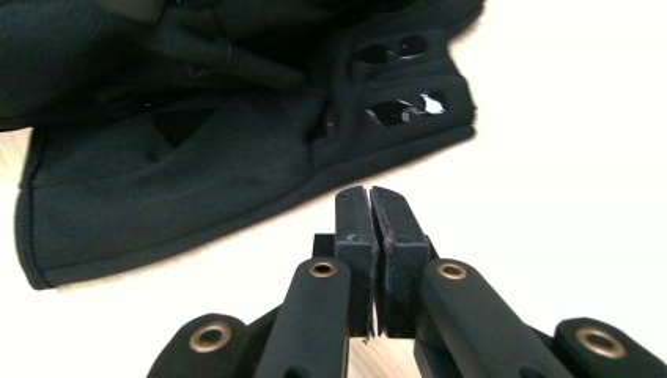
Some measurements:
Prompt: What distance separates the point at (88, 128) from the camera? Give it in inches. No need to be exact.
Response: The depth is 6in.

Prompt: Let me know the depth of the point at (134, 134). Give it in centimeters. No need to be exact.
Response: Close to 15cm.

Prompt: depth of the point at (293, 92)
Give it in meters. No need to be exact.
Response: Around 0.15m.

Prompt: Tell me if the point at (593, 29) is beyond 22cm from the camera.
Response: No

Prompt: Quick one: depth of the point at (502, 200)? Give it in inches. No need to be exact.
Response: I'd say 5in.

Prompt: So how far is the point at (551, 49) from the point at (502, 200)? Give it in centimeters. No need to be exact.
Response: Straight line: 8cm.

